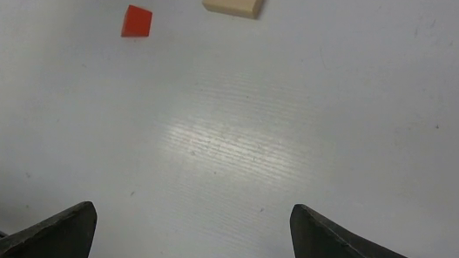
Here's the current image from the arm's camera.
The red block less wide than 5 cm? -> yes
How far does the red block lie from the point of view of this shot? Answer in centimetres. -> The camera is 39.1 cm from the red block.
